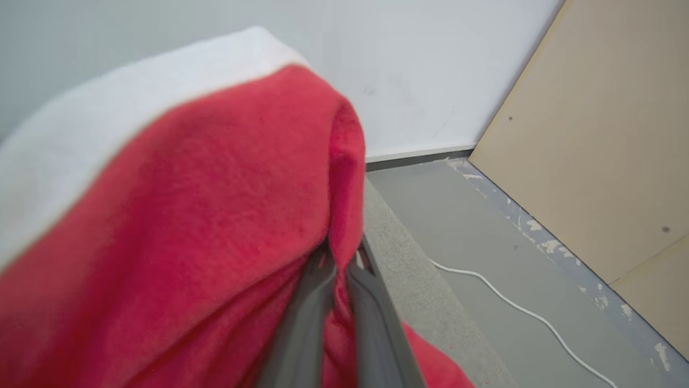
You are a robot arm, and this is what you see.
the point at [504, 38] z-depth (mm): 750
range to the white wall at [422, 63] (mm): 678
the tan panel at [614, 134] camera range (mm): 755
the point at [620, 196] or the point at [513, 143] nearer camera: point at [620, 196]
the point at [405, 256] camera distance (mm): 336
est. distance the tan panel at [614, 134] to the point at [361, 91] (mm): 756
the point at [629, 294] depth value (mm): 765
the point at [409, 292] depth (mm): 301
